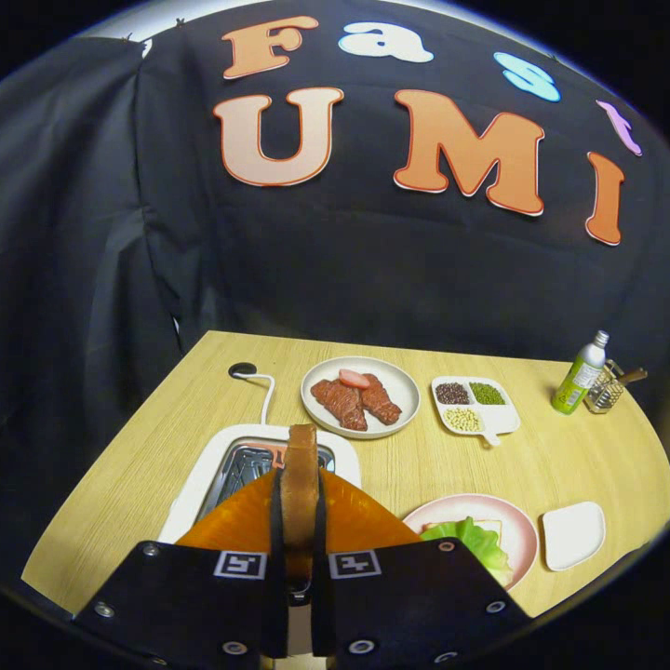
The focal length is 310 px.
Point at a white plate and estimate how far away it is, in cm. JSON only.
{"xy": [396, 380], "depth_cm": 52.4}
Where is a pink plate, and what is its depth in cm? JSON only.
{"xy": [450, 508], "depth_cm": 29.0}
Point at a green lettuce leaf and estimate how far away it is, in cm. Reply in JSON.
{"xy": [479, 538], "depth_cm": 22.3}
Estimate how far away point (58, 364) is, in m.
0.576
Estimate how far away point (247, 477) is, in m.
0.203
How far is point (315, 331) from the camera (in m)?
0.815
